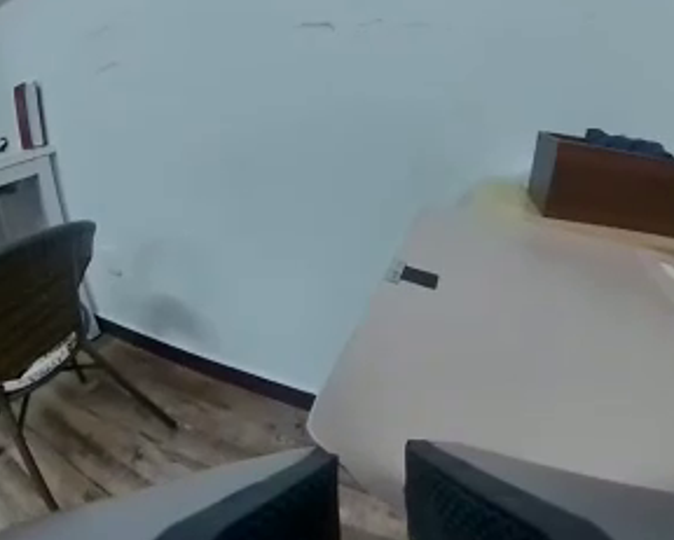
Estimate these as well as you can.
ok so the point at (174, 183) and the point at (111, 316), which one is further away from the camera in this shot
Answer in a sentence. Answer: Given the point at (174, 183) and the point at (111, 316), the farther one from the lens is the point at (111, 316).
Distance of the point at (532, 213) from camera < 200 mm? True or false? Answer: false
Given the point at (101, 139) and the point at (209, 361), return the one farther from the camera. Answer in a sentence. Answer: Measured from the camera, the farther of the point at (101, 139) and the point at (209, 361) is the point at (209, 361).
